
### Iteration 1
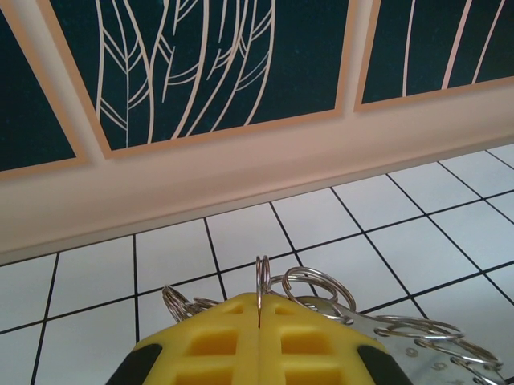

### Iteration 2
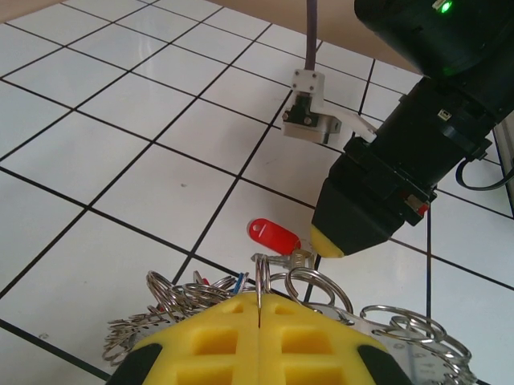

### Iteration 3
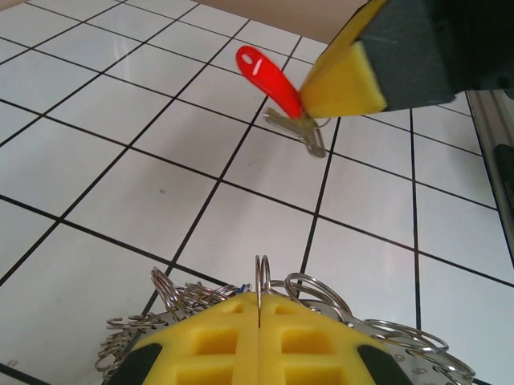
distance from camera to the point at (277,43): 53.6 cm
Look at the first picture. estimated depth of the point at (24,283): 39.1 cm
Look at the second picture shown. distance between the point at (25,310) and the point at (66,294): 2.6 cm
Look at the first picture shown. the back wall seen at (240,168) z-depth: 47.3 cm
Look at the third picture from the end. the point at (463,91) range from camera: 50.5 cm
